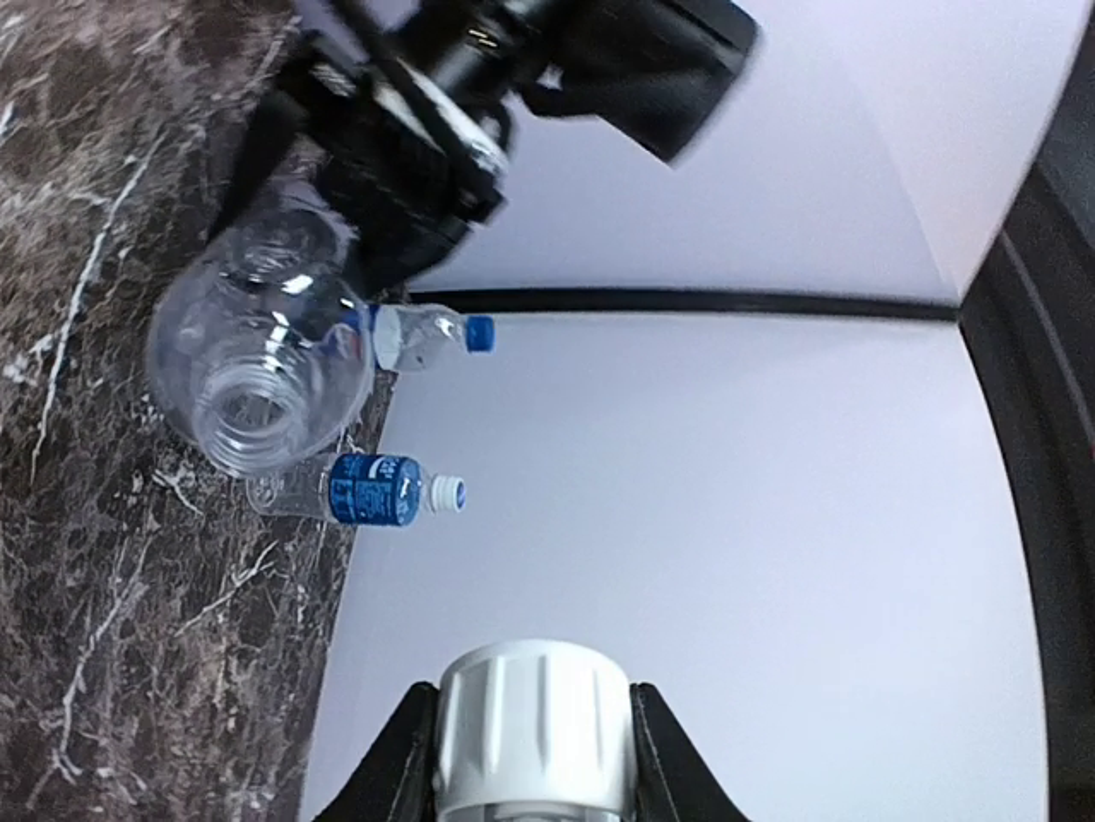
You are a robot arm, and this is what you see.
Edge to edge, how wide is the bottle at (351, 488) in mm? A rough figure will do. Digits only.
61

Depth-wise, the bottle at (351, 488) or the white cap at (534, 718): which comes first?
white cap

